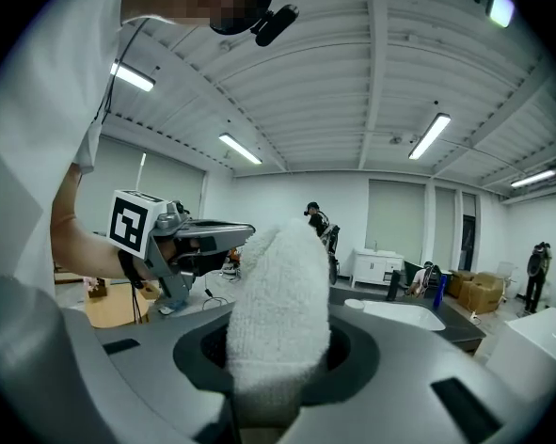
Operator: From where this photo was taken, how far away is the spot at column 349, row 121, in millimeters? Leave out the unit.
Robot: 2026
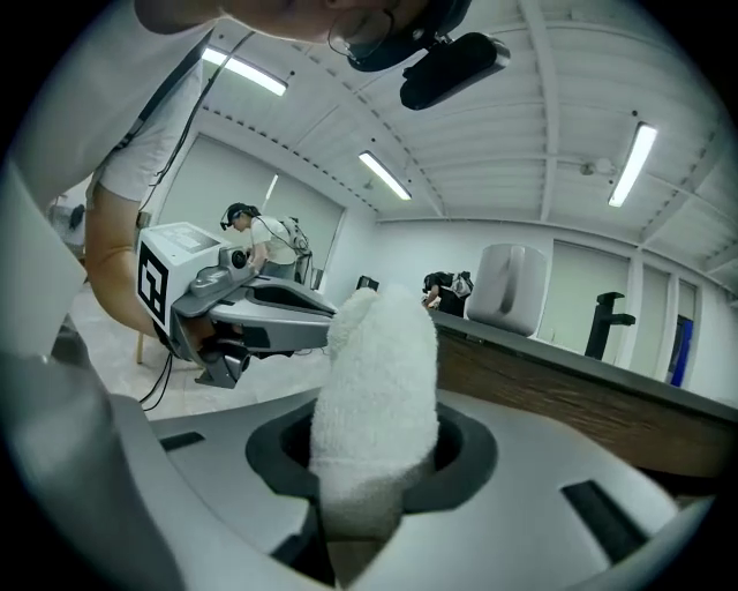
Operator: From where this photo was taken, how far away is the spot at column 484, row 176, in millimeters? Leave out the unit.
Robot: 2324
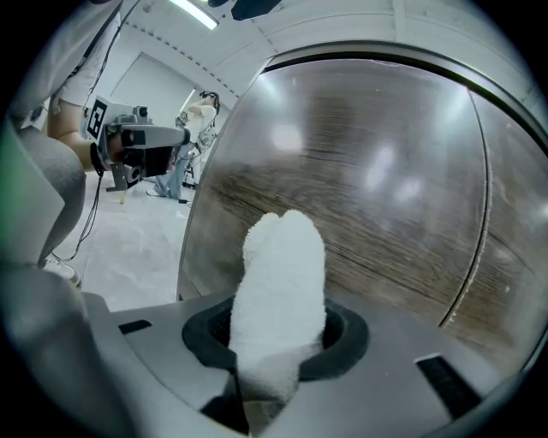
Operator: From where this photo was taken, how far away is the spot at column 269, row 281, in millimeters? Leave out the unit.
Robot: 75
